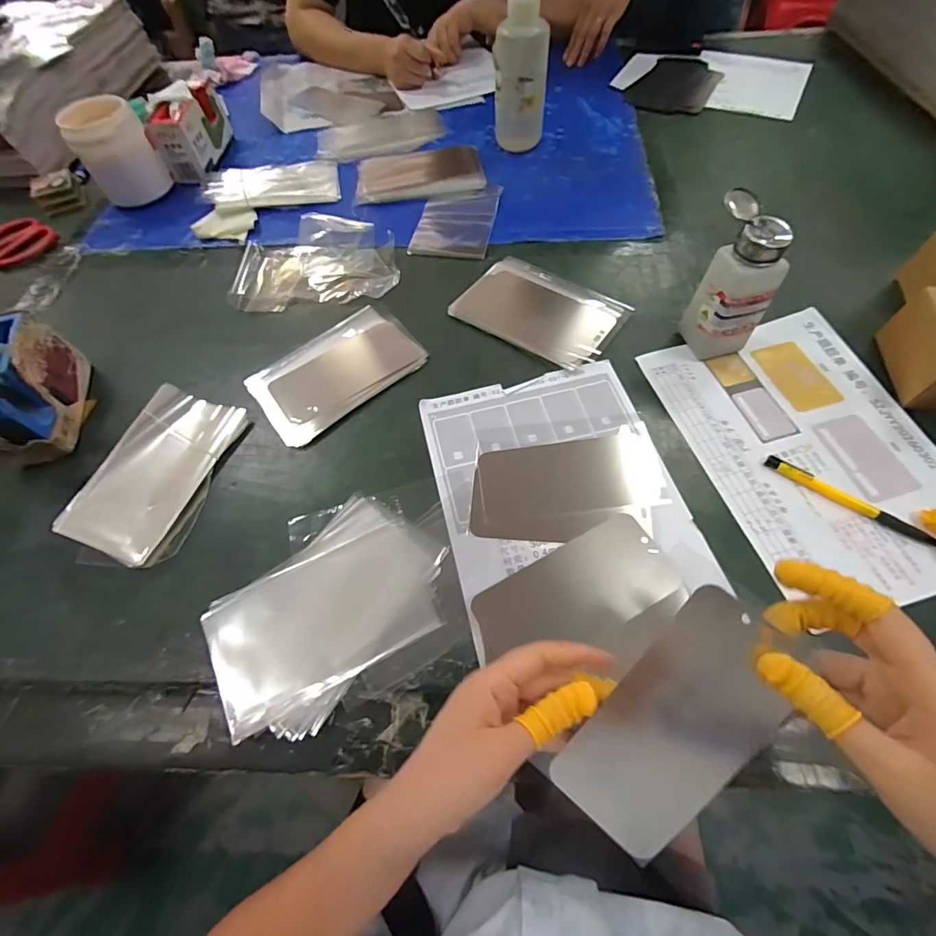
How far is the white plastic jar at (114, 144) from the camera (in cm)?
62.7
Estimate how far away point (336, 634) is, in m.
0.36
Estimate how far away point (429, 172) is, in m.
0.66
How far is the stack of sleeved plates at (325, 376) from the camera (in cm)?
48.7
